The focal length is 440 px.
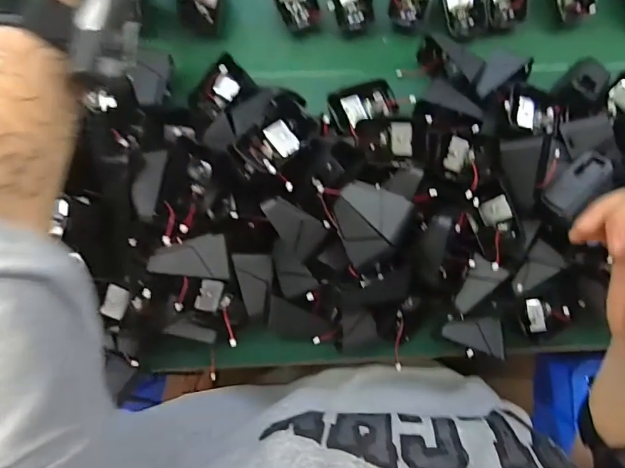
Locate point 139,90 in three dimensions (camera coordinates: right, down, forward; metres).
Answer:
(-0.158, -0.136, 0.437)

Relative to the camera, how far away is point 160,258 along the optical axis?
1.260 feet

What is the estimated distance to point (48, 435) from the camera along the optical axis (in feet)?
0.71

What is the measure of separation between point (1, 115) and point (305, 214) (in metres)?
0.21

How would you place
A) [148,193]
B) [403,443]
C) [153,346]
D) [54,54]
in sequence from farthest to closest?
1. [153,346]
2. [148,193]
3. [54,54]
4. [403,443]

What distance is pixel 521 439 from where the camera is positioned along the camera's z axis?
0.910ft

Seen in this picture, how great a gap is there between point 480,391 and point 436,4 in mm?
400

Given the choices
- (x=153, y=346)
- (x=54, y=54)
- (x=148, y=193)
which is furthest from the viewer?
(x=153, y=346)

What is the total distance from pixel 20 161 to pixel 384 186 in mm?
268

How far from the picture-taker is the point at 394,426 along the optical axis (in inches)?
11.71

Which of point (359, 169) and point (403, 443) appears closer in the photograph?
point (403, 443)

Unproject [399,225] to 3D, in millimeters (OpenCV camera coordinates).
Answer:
(75, -7, 362)

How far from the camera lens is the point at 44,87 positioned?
30.0cm

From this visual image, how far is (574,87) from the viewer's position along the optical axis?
15.42 inches

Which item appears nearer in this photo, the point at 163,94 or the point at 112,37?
the point at 112,37

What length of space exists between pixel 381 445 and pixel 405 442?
0.02 meters

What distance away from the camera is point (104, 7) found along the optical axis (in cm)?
30.8

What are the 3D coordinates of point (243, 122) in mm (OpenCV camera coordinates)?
(-59, -102, 411)

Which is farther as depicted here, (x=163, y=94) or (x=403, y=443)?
(x=163, y=94)

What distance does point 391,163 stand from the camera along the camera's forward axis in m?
0.41

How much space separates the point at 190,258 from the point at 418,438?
229 mm

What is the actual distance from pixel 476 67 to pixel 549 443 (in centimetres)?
33.4

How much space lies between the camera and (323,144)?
1.240ft
